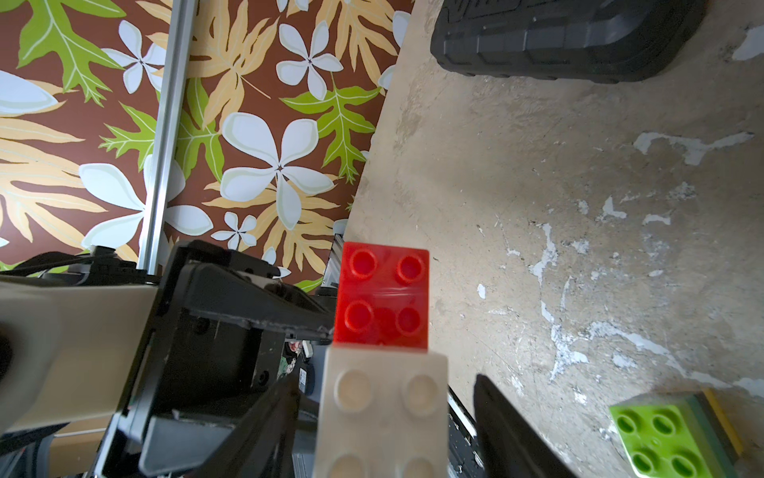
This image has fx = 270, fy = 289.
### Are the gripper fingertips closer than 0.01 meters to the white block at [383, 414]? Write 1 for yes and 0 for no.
0

